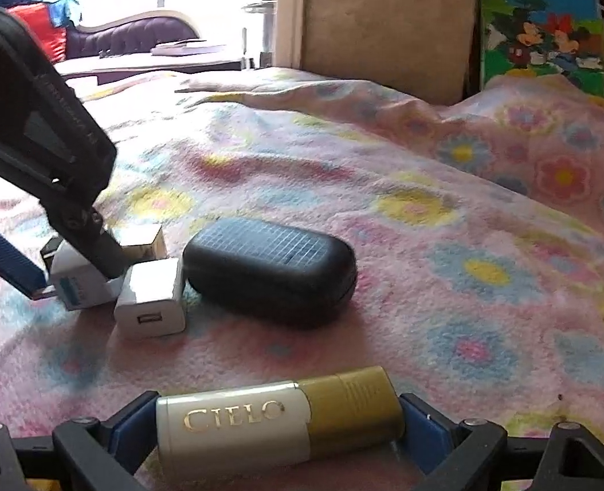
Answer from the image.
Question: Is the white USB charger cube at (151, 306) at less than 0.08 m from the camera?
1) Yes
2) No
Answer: 2)

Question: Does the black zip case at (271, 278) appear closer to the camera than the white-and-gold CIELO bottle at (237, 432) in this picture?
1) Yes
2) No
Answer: 2)

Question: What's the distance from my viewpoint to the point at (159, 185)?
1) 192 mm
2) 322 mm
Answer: 2)

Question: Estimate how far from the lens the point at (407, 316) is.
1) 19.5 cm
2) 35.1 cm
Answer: 1)

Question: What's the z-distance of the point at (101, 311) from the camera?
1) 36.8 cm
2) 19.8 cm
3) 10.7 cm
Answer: 2)

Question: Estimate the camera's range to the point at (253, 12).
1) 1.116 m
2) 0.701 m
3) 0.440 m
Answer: 1)

